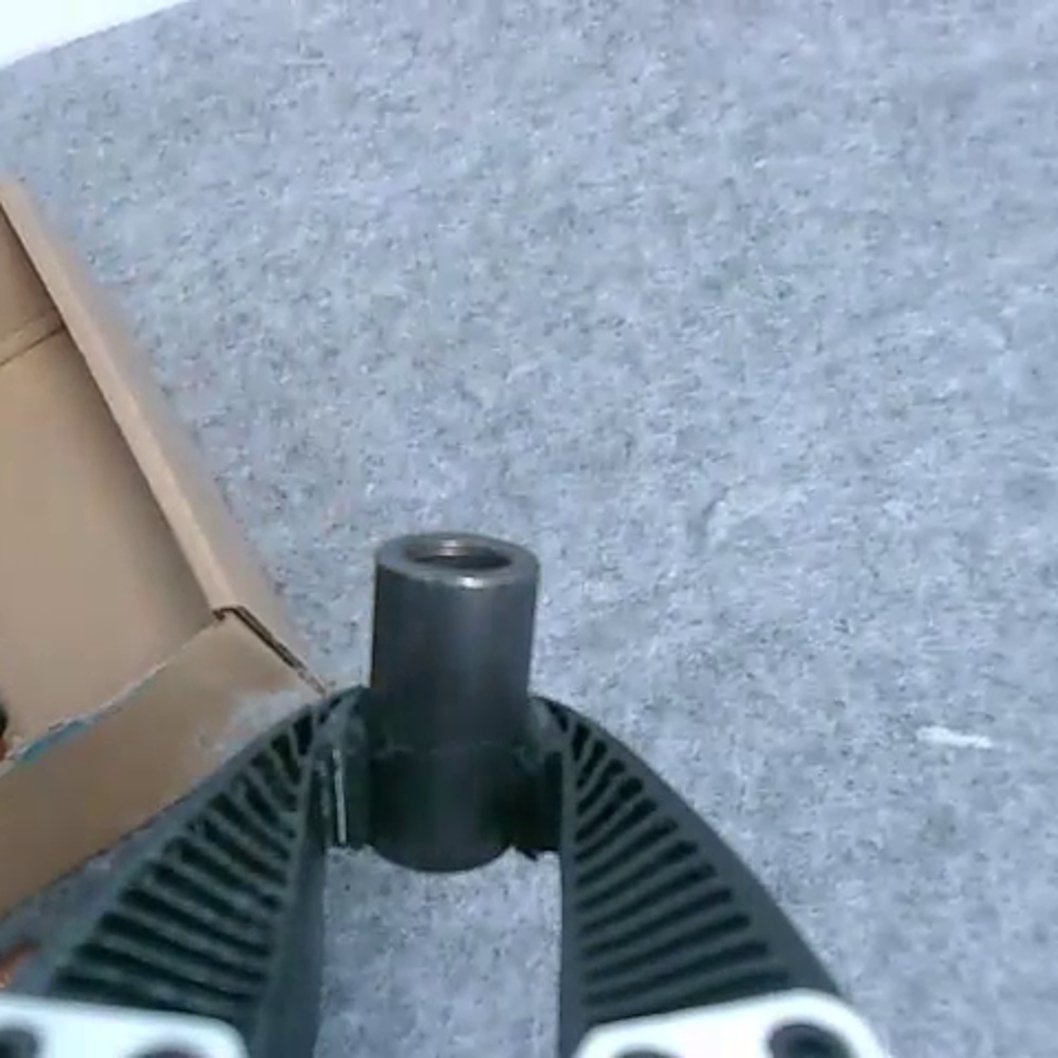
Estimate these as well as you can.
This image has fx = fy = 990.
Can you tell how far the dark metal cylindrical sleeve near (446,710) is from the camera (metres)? 0.109 metres.
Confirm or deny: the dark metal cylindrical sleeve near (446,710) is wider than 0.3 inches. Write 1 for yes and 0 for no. 1
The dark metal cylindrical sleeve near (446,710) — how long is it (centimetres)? 3.9 centimetres.
